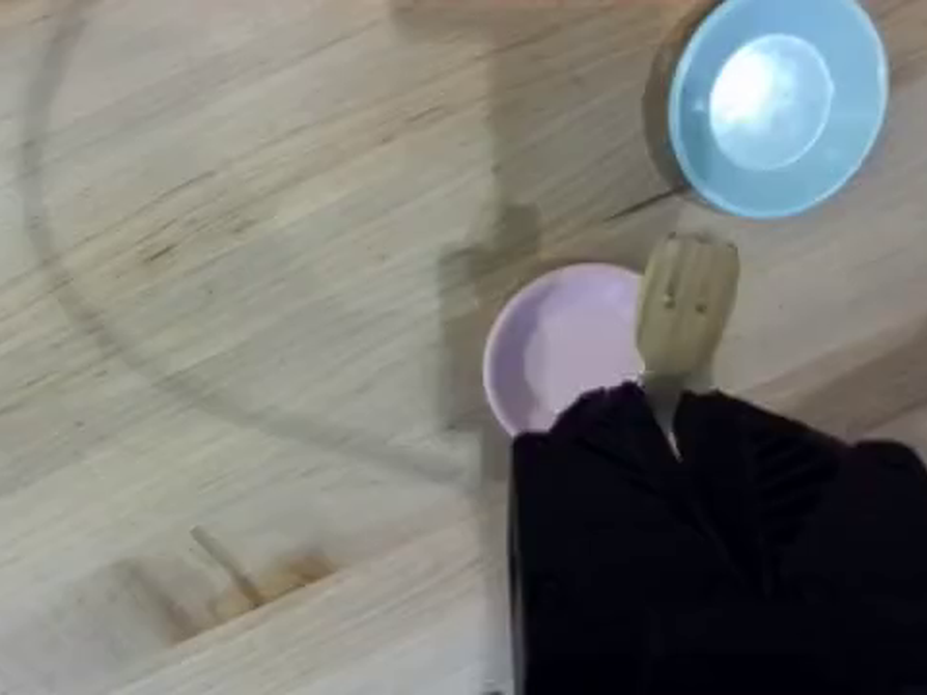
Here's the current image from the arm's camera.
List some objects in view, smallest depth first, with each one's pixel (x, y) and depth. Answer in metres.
1. light blue bowl: [775, 105], 0.250 m
2. pink plate: [566, 334], 0.268 m

